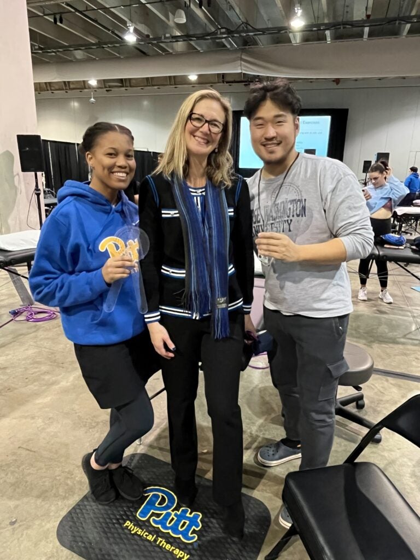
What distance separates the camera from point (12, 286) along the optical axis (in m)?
4.77

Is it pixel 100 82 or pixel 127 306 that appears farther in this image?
pixel 100 82

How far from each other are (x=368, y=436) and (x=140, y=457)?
1.16 m

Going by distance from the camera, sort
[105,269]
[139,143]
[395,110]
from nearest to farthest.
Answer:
[105,269], [395,110], [139,143]

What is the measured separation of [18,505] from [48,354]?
4.95 ft

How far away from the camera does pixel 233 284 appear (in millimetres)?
1322

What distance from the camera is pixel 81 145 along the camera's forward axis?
52.9 inches

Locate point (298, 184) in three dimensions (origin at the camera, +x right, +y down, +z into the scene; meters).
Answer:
(0.30, -0.33, 1.29)

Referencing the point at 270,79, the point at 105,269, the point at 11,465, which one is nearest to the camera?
the point at 105,269

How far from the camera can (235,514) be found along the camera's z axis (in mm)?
1419

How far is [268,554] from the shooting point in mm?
1361

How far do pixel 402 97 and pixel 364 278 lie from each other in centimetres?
820

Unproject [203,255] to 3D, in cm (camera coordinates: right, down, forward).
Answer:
(-2, -8, 122)

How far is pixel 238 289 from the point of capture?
135 cm

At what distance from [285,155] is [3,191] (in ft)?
16.4

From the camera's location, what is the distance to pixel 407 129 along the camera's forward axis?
33.9 ft

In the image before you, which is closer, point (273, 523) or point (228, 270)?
point (228, 270)

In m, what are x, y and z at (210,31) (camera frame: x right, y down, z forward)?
(0.01, -5.18, 7.88)

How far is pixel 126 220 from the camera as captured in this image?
134cm

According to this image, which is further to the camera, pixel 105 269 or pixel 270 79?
pixel 270 79

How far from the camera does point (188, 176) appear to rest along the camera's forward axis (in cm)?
124

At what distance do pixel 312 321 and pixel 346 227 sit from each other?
34 centimetres

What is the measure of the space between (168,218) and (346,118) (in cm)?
1111
